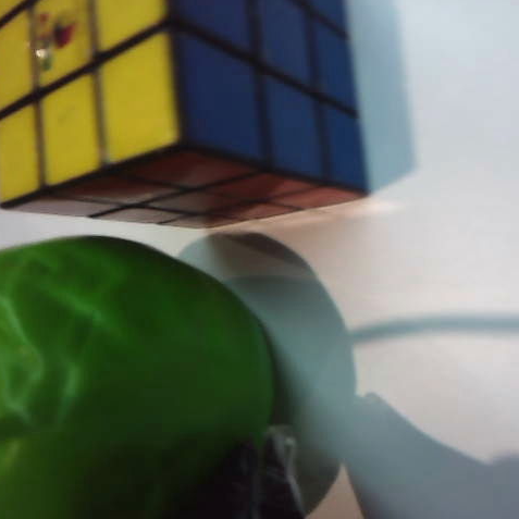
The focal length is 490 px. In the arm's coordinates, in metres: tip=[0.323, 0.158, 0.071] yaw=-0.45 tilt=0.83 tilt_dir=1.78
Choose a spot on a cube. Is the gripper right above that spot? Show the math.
Cube: at (176, 111)
Spot straight below the gripper: (346, 415)
Gap right in the picture: about 0.005 m, ignoring height (the point only appears left of the landing spot because of the viewpoint)
Gap up in the picture: about 0.056 m
Picture right, in the arm's axes = (cos(yaw), sin(yaw)) = (cos(-0.45), sin(-0.45)) = (0.900, -0.435)
Picture up, in the arm's axes = (-sin(yaw), cos(yaw)) = (0.435, 0.900)
Move = gap right * picture right + gap up * picture up = 0.005 * (0.900, -0.435) + 0.056 * (0.435, 0.900) = (0.029, 0.048) m
New position = tip + move = (0.323, 0.158) + (0.029, 0.048) = (0.352, 0.206) m
Length of the move = sqrt(0.029^2 + 0.048^2) = 0.056 m
Lined up (within 0.02 m)? 0.056 >= 0.02, so no
